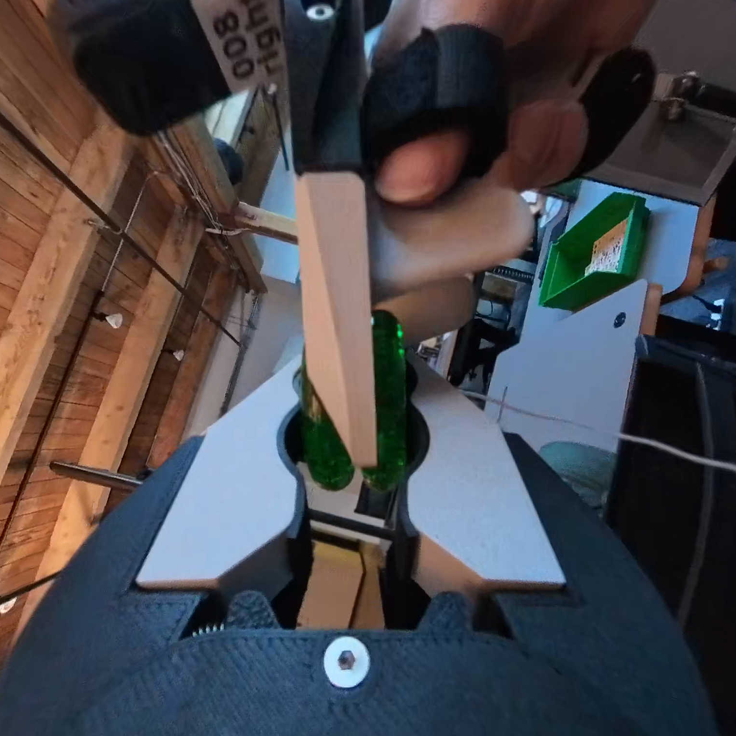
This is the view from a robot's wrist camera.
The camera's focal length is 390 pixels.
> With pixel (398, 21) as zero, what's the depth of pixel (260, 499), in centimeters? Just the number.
-3.7
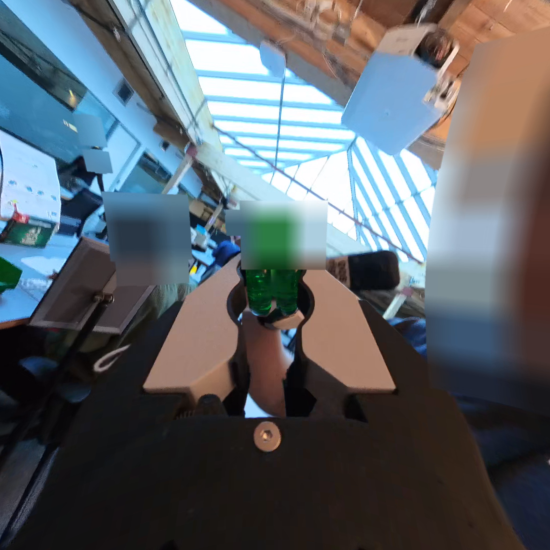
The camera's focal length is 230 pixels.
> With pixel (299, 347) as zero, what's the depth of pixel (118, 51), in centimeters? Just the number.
450.4
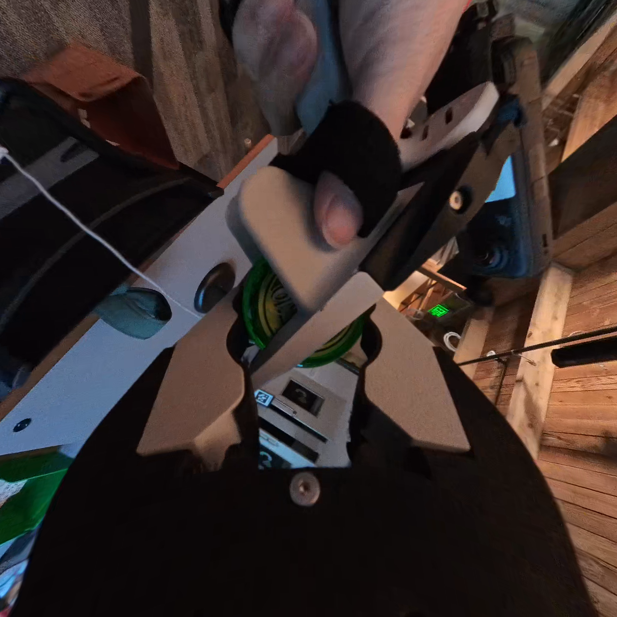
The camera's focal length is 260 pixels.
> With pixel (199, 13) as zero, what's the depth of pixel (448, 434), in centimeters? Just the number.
-121.9
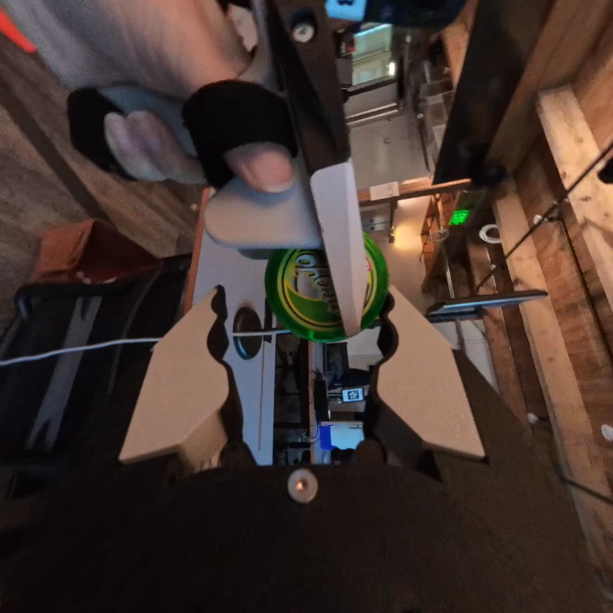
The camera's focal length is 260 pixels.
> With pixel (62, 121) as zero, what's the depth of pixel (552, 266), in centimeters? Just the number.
176.8
